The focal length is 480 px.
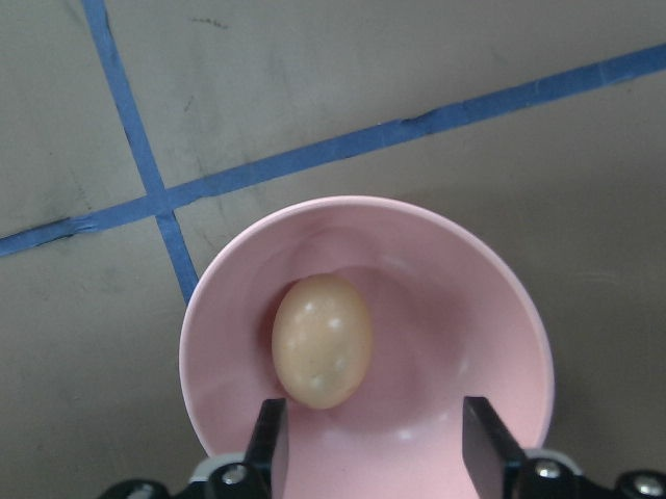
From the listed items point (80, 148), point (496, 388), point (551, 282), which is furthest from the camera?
point (80, 148)

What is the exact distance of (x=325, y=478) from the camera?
8.03 inches

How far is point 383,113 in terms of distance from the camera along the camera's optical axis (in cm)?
20.8

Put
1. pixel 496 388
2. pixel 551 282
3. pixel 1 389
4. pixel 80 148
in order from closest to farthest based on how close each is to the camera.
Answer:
pixel 496 388, pixel 551 282, pixel 80 148, pixel 1 389

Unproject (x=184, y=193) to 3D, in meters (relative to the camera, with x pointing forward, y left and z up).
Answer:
(0.231, 0.073, 0.026)

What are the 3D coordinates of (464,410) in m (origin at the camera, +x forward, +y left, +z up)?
(0.153, -0.040, -0.051)

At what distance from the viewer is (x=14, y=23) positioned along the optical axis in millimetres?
230

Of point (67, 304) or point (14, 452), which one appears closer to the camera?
point (67, 304)

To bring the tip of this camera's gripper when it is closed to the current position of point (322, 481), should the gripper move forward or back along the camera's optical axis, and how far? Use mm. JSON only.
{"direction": "forward", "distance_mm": 42}

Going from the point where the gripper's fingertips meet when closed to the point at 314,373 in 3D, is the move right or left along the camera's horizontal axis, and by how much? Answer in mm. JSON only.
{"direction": "left", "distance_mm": 21}

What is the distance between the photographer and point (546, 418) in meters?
0.163

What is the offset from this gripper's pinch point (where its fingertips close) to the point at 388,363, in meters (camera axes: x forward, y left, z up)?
(0.061, -0.012, 0.006)

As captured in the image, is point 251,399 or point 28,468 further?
point 28,468

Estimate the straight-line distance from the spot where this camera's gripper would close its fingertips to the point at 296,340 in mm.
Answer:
51

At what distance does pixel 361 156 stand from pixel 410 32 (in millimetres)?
55

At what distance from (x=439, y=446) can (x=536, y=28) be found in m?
0.175

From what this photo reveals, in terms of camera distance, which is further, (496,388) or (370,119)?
(370,119)

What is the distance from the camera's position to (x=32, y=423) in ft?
0.892

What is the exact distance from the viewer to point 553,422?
0.220m

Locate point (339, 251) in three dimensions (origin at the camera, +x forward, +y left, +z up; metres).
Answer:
(0.210, -0.001, -0.001)

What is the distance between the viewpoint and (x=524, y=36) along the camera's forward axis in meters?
0.194

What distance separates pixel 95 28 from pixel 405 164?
6.21 inches

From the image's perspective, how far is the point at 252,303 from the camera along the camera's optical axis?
0.684 ft

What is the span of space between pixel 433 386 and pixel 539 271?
68mm

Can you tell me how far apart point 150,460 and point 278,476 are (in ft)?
0.541

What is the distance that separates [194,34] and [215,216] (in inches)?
3.25

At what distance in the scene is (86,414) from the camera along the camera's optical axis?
0.264 meters
